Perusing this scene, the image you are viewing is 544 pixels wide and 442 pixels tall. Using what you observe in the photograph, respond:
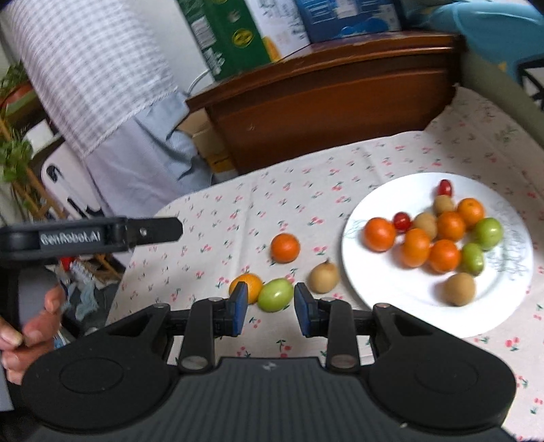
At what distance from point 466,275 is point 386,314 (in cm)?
13.7

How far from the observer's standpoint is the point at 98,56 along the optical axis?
0.416 meters

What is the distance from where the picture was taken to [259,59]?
0.332 m

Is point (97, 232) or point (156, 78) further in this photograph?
point (156, 78)

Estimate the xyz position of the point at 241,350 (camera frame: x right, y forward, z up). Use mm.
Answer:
(-26, 218, -115)

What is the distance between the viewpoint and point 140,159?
1.943ft

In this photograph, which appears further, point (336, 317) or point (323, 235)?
point (323, 235)

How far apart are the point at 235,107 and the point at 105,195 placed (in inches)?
19.53

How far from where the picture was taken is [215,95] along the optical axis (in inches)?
15.28

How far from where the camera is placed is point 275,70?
338 mm

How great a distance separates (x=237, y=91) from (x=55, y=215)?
2.826ft

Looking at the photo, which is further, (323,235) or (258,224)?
(258,224)

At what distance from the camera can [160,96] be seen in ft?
1.921

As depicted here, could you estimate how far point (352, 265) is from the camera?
22.5 cm

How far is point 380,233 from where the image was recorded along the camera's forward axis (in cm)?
21.8

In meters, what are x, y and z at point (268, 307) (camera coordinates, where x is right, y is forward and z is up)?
(0.000, 0.229, -0.074)

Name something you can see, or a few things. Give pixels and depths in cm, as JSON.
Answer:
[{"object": "green fruit", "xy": [275, 294], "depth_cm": 22.8}, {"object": "white plate", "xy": [401, 299], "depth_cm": 18.4}, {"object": "brown fruit", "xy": [324, 277], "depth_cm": 22.2}]

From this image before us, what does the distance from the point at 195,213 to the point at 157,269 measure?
0.388 ft
